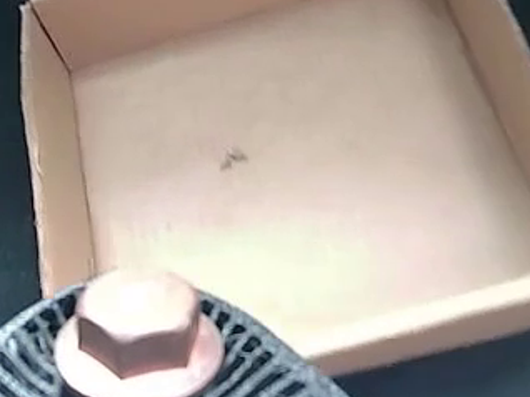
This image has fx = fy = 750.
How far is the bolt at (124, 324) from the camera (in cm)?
10.2
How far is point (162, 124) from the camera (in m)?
0.29
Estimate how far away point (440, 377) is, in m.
0.23
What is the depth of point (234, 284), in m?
0.26
